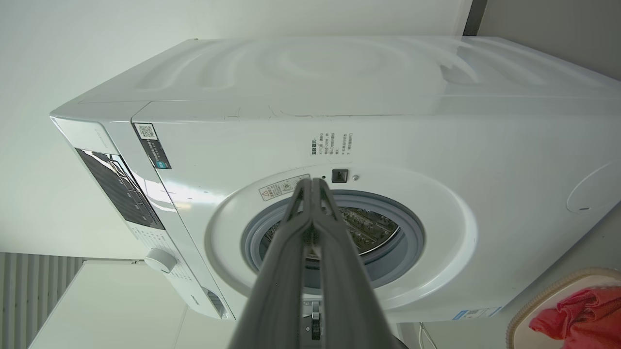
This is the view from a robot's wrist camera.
### What is the depth value of the point at (428,191)? [mm] Roughly is fine. Don't use digits.
Three hundred fifty-two millimetres

### What is the depth value of the point at (485,132)? [mm] Roughly is fine. Don't use digits.
Two hundred sixty-nine millimetres

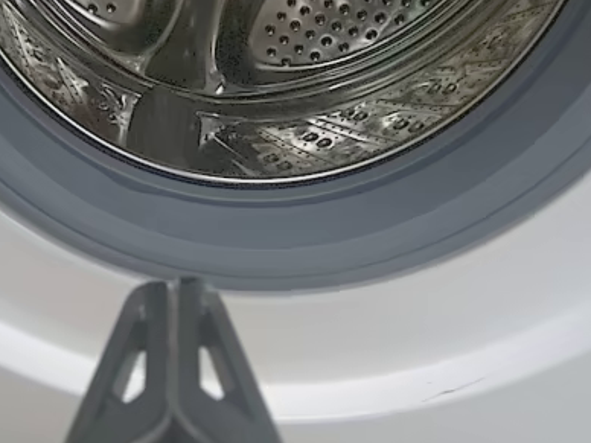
### What is the depth value of the point at (460,430)? [mm] Roughly is fine. Don't use digits.
Four hundred twenty-one millimetres

### What is the depth value of the point at (421,149)? [mm] Roughly is fine. Don't use digits.
Four hundred one millimetres

